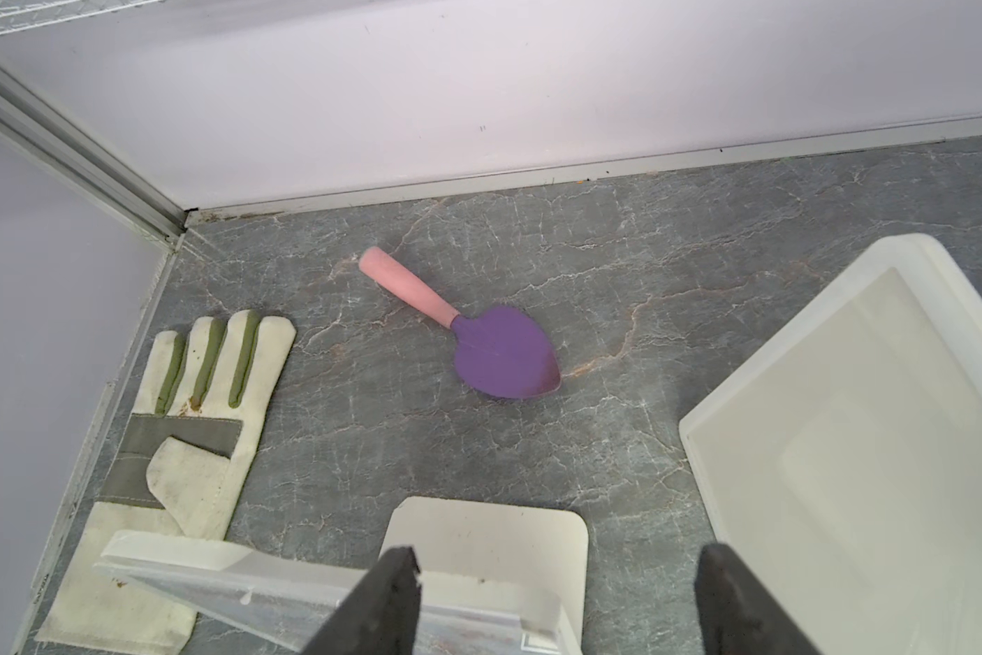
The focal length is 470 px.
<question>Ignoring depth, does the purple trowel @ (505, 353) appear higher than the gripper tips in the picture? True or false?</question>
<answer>True</answer>
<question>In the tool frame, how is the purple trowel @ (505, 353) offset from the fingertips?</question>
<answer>3.3cm to the left, 12.2cm down and 27.4cm forward</answer>
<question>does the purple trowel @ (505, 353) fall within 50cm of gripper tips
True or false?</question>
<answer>True</answer>
